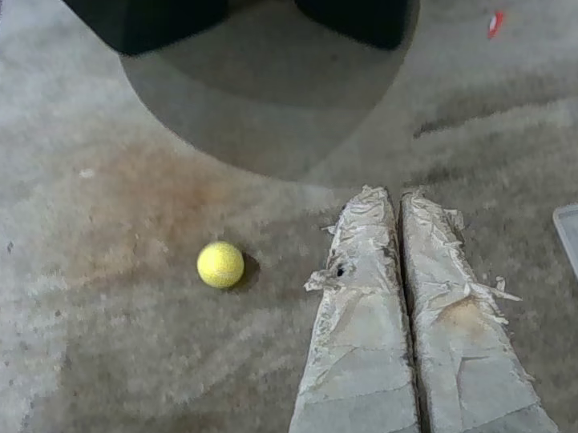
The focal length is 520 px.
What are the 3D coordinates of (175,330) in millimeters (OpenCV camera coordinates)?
(-165, 168, 776)

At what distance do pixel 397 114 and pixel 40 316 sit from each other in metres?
0.66

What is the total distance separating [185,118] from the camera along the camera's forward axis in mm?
968

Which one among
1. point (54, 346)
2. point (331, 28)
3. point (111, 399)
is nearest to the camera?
point (111, 399)

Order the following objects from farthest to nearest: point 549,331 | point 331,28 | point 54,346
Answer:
1. point 331,28
2. point 54,346
3. point 549,331

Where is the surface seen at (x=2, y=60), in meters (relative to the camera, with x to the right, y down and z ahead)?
(-0.588, -0.322, 1.154)

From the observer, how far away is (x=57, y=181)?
3.164 ft

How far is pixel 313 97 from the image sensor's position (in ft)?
3.05

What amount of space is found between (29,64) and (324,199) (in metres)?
0.72

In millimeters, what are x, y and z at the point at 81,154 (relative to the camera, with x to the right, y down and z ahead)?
(-369, -110, 981)

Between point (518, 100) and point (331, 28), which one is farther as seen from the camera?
point (331, 28)

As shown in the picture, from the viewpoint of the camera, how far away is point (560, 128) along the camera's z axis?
789mm

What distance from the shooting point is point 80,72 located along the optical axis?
108.8cm

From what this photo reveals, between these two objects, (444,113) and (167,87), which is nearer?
(444,113)

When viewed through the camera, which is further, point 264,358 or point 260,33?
point 260,33

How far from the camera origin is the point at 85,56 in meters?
1.11

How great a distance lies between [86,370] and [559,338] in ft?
2.19

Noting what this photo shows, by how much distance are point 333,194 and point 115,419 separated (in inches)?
17.87

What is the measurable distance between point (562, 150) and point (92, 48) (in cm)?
92.3

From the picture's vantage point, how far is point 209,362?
742mm

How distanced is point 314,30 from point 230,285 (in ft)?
1.76

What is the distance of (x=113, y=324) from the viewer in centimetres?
80.5

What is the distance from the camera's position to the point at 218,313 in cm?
77.3
